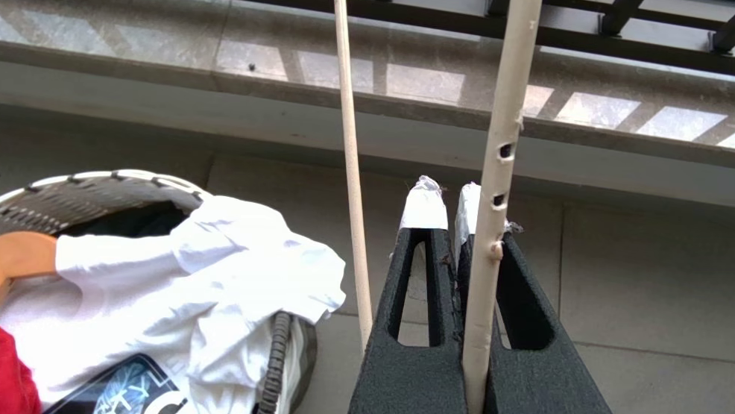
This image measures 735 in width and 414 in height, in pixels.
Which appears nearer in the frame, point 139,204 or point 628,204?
point 139,204

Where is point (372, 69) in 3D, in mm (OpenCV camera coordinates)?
(7, -156, 555)

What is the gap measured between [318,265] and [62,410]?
0.738 ft

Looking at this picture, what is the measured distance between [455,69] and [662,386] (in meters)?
0.57

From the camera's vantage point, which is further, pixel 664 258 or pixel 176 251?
pixel 664 258

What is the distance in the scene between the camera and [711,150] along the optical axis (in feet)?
1.72

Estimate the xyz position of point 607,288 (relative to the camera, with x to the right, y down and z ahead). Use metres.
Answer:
(0.380, 0.128, 0.738)

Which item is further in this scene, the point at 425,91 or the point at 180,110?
the point at 180,110

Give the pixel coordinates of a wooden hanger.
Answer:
[0, 264]

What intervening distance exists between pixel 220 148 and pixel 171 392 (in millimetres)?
465

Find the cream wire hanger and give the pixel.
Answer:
(500, 148)

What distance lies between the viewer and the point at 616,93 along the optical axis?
0.54 metres

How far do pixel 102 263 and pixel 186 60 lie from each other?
0.25 meters

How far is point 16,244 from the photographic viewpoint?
0.45m

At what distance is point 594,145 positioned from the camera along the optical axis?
55.7 centimetres

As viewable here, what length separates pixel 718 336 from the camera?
709 millimetres

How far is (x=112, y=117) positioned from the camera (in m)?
0.74

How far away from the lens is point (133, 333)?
1.337 feet

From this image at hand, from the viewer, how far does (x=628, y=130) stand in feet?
1.74
